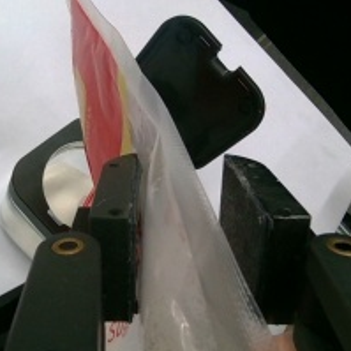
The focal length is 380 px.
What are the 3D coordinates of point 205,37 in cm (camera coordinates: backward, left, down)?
(-19.1, -1.4, -6.8)

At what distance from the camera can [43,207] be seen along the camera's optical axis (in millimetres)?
197

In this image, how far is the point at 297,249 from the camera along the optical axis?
0.268ft

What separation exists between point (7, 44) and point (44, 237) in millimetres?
187

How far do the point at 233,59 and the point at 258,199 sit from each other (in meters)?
0.37

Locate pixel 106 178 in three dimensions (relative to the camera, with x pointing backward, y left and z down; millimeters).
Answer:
(-96, 18, 1)

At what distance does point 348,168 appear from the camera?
45.9 cm

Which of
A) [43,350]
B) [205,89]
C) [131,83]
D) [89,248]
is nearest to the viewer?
[43,350]

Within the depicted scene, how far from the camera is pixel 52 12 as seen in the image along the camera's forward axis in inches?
13.27

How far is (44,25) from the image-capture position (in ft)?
1.08

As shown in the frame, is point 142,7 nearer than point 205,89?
No

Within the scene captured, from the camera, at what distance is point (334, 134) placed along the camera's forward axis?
0.47 metres

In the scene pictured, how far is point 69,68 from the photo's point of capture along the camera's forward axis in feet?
1.07

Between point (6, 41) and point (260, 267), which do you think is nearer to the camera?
point (260, 267)

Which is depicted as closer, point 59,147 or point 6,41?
point 59,147

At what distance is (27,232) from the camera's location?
0.712 ft

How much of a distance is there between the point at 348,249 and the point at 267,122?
355 millimetres

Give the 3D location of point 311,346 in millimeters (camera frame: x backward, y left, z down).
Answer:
(-75, -26, 33)

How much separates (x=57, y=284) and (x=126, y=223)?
0.066 feet

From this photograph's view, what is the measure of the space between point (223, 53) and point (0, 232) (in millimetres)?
296

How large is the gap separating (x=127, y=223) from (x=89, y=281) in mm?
17

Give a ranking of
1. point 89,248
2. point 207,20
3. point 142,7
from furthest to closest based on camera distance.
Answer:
point 207,20, point 142,7, point 89,248

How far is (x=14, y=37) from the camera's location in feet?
1.02
